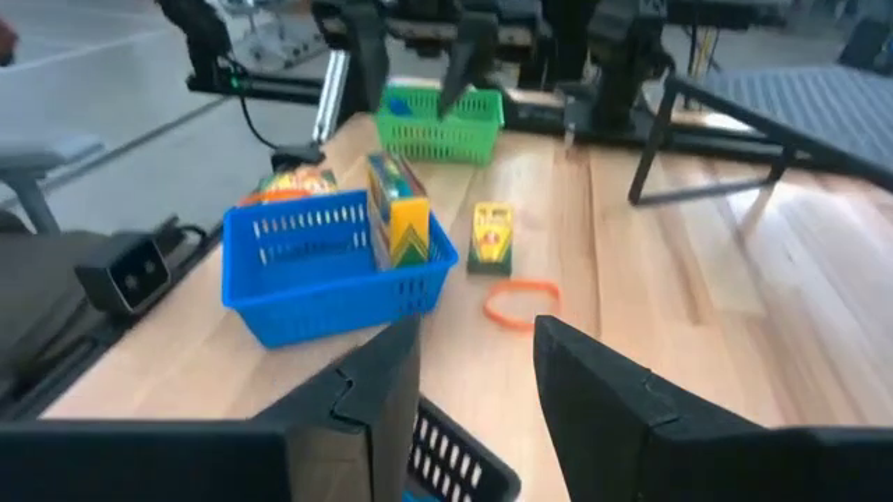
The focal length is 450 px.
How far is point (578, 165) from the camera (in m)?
0.566
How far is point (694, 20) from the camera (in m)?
0.894
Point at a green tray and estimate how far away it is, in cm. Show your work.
Location: (456, 138)
Opposite edges: (377, 123), (501, 128)
Apparent span = √((501 − 377)² + (128 − 123)²) = 124 px
Real span ≈ 14.2 cm
Distance from the camera = focal length × real span ÷ apparent span = 450 × 14.2 ÷ 124 = 51.5 cm
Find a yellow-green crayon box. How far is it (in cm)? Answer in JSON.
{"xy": [398, 200], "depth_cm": 29.1}
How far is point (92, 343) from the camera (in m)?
0.310
